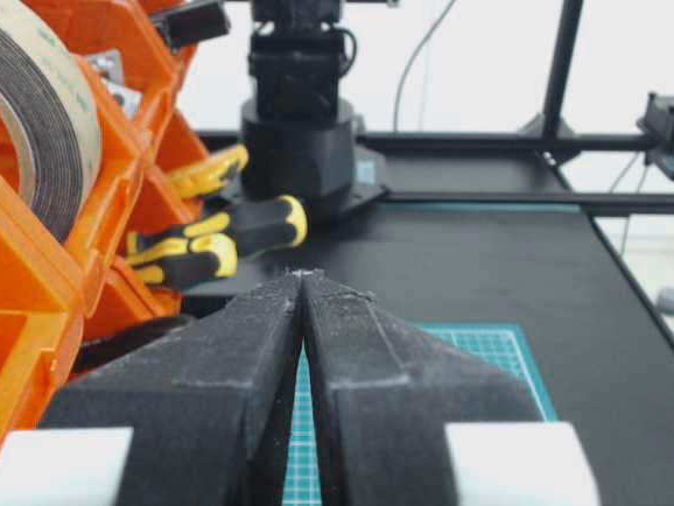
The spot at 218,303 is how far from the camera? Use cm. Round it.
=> Around 64 cm.
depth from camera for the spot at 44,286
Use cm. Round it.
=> The camera is 21 cm from the spot at 44,286.
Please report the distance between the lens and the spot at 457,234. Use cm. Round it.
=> Around 79 cm.
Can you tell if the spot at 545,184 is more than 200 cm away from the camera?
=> No.
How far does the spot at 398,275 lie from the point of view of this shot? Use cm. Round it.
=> The camera is 72 cm from the spot at 398,275.
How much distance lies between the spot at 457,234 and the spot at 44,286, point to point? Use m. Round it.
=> Best guess: 0.62 m.
